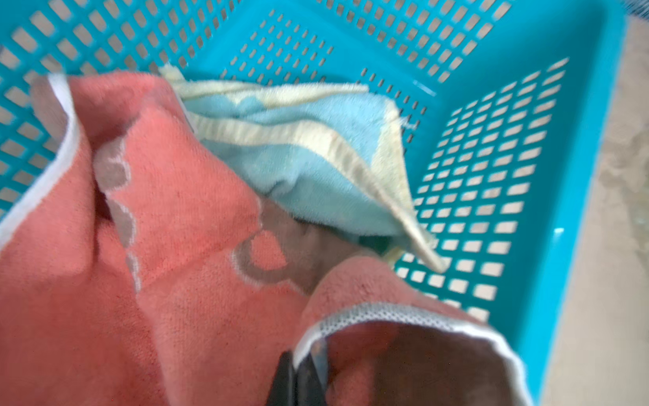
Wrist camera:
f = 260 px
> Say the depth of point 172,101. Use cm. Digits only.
13.3
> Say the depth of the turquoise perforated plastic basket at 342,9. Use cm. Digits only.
22.9
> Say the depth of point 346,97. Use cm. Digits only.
18.3
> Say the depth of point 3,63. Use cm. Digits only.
10.2
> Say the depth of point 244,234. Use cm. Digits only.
13.7
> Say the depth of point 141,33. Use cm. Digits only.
14.7
